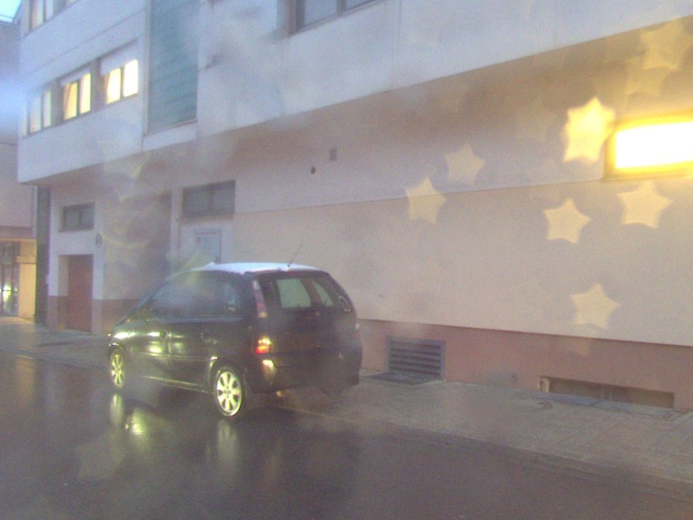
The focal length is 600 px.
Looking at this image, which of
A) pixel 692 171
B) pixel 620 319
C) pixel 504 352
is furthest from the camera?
pixel 504 352

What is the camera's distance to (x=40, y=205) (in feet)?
74.2

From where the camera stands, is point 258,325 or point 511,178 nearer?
point 258,325

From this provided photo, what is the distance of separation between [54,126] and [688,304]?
15.9 meters

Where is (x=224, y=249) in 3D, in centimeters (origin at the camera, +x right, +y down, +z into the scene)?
(-247, -21, 1246)

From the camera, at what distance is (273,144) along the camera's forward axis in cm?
1137

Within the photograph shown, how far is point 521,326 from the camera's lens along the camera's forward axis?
7.56 m

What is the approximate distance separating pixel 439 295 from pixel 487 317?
83 centimetres

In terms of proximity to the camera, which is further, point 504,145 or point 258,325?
point 504,145

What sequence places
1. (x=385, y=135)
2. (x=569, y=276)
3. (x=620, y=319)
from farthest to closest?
(x=385, y=135) > (x=569, y=276) > (x=620, y=319)

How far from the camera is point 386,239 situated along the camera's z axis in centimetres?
924

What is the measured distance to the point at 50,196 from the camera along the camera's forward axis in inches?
805

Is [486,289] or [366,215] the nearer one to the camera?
[486,289]

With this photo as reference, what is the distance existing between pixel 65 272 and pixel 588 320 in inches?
633

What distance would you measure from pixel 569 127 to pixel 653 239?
171cm

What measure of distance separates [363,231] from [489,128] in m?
2.66

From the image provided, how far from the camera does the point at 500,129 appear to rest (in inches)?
310

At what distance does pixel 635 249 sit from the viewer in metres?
6.55

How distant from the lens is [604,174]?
6883mm

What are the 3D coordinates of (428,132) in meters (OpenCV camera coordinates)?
(1.23, -1.84, 8.74)

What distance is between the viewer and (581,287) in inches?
275

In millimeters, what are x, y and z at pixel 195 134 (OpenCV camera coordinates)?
(-2851, -2325, 11645)

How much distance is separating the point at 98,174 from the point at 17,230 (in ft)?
32.0
